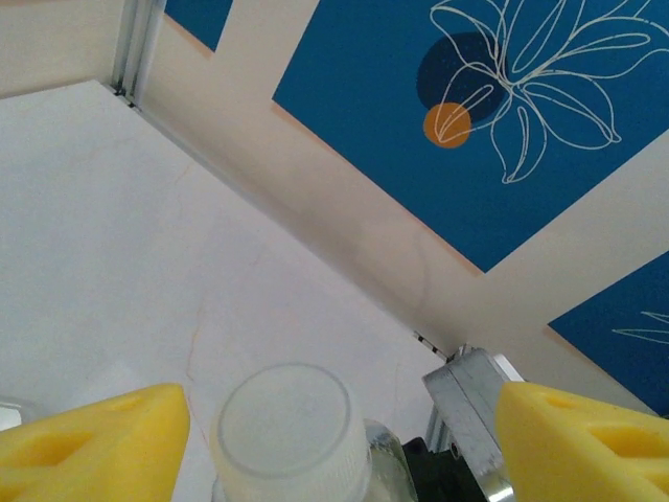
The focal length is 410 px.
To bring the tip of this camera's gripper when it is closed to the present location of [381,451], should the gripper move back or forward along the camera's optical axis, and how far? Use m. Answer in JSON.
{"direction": "forward", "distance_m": 0.088}

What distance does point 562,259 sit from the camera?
564 mm

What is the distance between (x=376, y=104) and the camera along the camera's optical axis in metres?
0.560

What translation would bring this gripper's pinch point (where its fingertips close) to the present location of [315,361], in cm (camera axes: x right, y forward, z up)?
(-2.7, 42.8, -10.6)

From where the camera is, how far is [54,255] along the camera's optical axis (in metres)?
0.435

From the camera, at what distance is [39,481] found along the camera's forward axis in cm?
5.7

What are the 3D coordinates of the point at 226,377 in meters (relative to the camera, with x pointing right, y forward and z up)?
(-0.119, 0.449, -0.139)

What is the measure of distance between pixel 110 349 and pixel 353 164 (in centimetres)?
40.0

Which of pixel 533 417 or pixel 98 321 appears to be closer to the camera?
pixel 533 417

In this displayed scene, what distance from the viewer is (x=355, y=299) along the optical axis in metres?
0.630

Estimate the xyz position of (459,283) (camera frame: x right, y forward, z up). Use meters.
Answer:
(0.196, 0.648, -0.053)

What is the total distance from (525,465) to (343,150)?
566mm

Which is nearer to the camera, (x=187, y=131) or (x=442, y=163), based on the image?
(x=442, y=163)

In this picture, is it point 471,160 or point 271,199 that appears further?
point 271,199

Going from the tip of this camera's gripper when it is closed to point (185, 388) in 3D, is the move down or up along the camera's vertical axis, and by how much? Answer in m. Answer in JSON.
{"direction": "down", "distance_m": 0.107}

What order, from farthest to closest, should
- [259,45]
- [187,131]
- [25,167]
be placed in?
[187,131]
[259,45]
[25,167]

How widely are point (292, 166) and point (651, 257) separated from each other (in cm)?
51.3

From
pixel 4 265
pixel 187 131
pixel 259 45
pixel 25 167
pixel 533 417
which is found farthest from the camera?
pixel 187 131

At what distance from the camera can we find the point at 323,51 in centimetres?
55.3

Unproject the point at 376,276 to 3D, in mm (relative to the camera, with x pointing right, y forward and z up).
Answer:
(71, 704, -45)

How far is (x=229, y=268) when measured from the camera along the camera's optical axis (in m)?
0.544

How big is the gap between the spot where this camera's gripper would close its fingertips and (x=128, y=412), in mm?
44

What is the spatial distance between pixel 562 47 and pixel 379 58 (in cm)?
21.1

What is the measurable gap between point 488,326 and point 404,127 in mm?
349

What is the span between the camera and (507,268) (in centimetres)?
60.3

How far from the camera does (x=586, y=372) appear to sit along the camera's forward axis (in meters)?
0.637

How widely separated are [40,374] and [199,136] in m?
0.460
